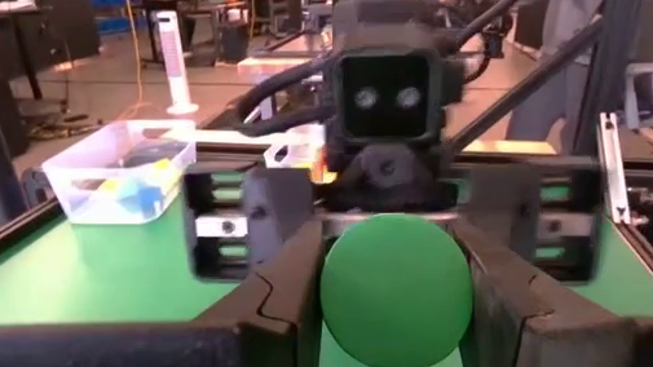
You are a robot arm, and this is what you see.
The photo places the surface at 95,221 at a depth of 0.56m.
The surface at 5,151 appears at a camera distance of 1.74m.
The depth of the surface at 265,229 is 0.17m.
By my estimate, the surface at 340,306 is 0.08m from the camera.
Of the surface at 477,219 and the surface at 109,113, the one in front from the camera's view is the surface at 477,219.
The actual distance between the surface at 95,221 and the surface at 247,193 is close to 0.48m.
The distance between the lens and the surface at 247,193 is 0.17m.
